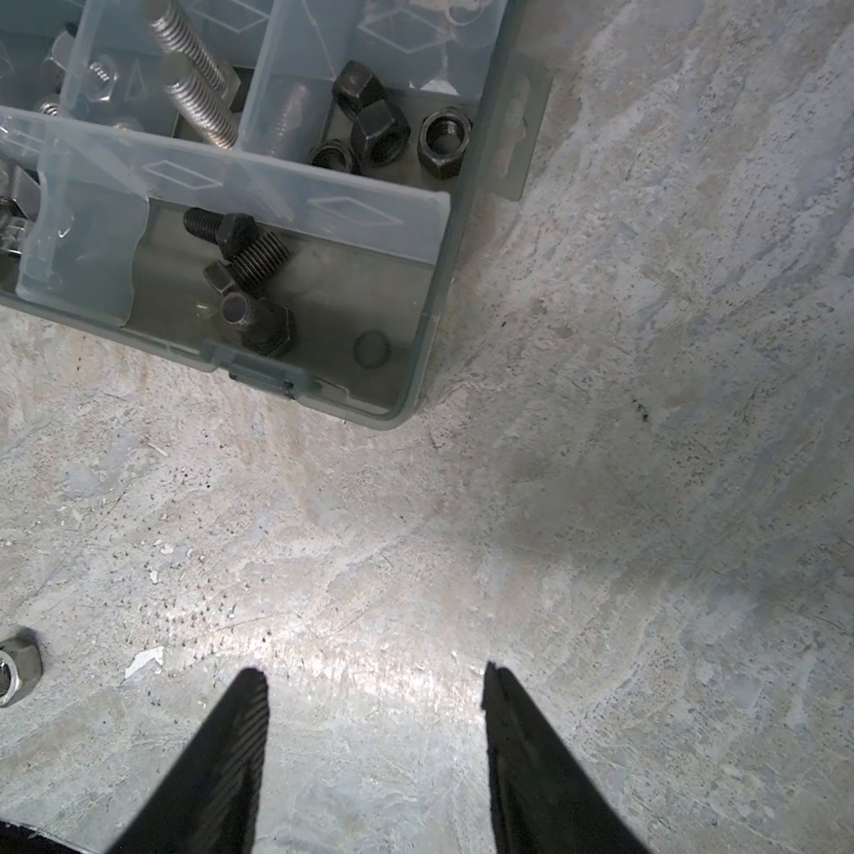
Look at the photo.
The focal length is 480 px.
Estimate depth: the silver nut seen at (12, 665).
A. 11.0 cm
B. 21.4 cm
B.

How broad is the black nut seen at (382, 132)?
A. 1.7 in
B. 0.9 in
B.

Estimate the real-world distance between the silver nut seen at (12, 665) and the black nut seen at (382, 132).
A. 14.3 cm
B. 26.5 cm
B.

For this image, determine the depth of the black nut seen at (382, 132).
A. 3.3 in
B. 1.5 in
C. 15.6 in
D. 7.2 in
D.

